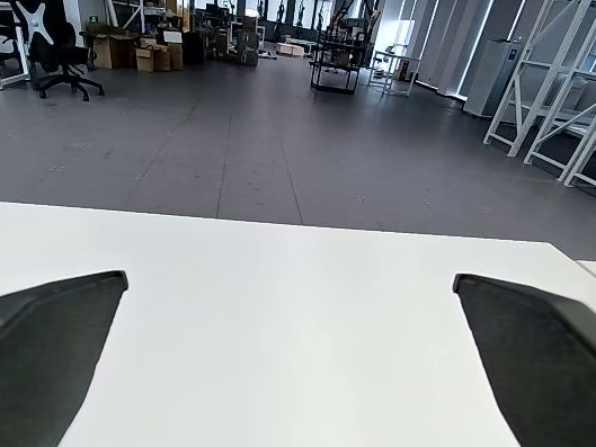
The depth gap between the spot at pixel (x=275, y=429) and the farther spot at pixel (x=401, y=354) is 0.07 meters.
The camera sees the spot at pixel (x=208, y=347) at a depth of 0.23 meters.
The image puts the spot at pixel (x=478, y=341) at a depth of 0.09 meters.
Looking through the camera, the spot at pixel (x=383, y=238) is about 0.42 meters away.
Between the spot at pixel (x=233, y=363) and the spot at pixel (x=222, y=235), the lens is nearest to the spot at pixel (x=233, y=363).
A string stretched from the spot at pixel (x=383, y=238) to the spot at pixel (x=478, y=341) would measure 0.34 meters.
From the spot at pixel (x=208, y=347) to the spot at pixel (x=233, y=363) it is 0.02 meters.
